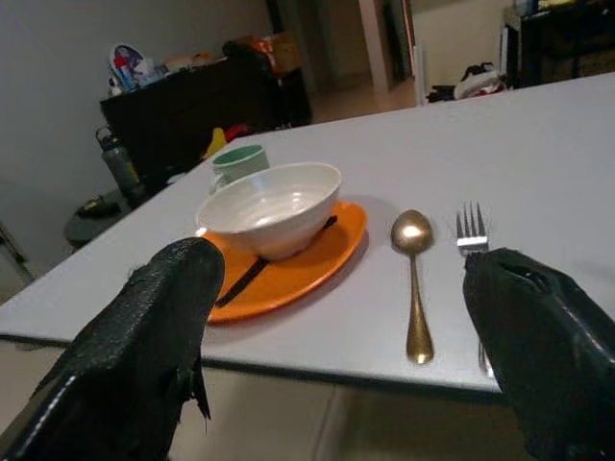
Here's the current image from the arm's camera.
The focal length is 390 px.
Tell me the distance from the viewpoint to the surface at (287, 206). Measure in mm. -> About 472 millimeters.
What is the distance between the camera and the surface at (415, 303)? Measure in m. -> About 0.317 meters.
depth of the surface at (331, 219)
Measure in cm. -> About 46.2 centimeters.
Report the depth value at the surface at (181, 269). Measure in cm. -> About 8.0 centimeters.
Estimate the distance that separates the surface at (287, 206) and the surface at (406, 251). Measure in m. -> About 0.159 meters.
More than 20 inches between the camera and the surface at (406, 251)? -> No.
